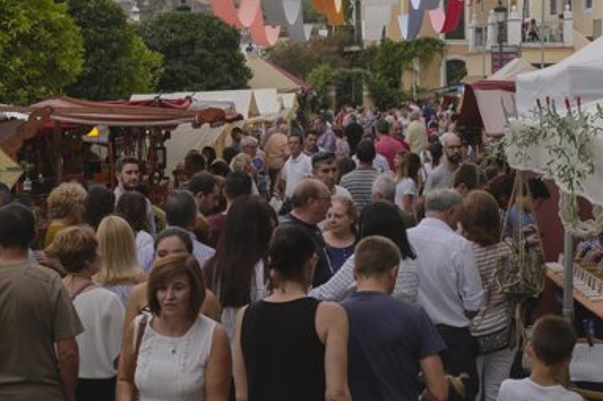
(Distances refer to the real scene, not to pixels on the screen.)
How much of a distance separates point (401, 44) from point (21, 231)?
5523 centimetres

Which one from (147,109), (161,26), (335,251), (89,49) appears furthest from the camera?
(161,26)

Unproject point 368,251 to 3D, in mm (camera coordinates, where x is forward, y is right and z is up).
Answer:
(4124, 238, -181)

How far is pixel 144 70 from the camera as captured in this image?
28609 mm

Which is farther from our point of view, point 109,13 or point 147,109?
point 109,13

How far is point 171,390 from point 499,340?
8.28 feet

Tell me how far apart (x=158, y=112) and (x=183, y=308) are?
9.93 meters

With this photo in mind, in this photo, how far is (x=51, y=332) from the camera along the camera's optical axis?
4.86 meters

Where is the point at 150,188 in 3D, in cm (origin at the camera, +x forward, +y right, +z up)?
(1658, -213, 17)

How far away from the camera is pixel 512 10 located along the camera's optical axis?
49656 millimetres

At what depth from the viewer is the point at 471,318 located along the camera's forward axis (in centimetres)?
590

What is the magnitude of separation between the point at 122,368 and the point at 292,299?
0.77 metres

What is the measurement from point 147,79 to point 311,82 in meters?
29.9

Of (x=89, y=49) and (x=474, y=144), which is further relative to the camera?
(x=89, y=49)

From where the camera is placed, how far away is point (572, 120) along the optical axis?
213 inches

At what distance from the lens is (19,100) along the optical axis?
16170mm

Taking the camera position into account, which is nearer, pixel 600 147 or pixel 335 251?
pixel 600 147

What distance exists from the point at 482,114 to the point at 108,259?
32.6ft

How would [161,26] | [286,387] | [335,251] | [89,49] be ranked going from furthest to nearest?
[161,26]
[89,49]
[335,251]
[286,387]

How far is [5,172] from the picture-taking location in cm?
874

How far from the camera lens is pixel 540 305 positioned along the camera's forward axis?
28.2 feet

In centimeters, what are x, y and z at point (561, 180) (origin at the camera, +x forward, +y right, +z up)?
(554, 125, 9)

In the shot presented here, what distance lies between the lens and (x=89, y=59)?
25598mm
